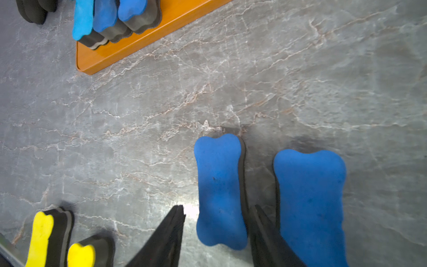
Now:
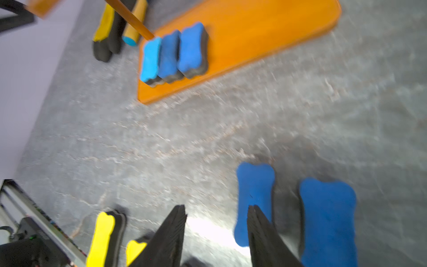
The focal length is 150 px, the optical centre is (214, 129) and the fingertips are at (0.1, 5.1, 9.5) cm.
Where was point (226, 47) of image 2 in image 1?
out of view
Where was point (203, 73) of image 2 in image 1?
[155, 25]
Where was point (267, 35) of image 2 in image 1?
out of view
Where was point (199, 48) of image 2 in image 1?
out of view
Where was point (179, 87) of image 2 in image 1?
[125, 47]
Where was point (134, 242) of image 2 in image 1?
[76, 245]
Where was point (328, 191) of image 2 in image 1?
[310, 165]
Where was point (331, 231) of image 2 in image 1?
[312, 215]
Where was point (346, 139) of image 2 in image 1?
[334, 96]
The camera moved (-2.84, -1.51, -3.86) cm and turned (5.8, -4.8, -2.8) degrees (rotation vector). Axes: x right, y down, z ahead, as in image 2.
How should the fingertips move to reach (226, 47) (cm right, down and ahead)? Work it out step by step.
In image 1: out of view, so can't triangulate
Depth by eye ≈ 20.9 cm
Right of the camera ≈ 1.6 cm
Down from the camera ≈ -10.7 cm
From the fingertips = (right, down, depth) − fingertips = (1.6, -10.7, 20.9) − (0.1, 5.1, 9.5) = (1.5, -15.8, 11.4) cm
Between the fingers? no
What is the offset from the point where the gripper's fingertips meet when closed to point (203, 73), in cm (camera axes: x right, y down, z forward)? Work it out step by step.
In image 1: (155, 25)
Lens distortion: small
With the camera's turn undone = (155, 25) rotated by (-5.8, 4.8, 2.8) degrees = (176, 46)
Shift in x = 176 − 203 = -27 px
Pixels from centre = 176 − 214 = -38 px
Depth = (focal length × move right − pixels from centre × move ahead) ÷ shift = (150 × (-2.84) − (-38) × (-3.86)) ÷ (-27) = (-426 − 146.68) ÷ (-27) = -572.68 ÷ (-27) = 21.2 cm
Right of the camera ≈ -1.6 cm
Down from the camera ≈ -7.4 cm
From the fingertips = (right, down, depth) − fingertips = (-1.6, -7.4, 21.2) − (0.1, 5.1, 9.5) = (-1.7, -12.5, 11.7) cm
Between the fingers? no
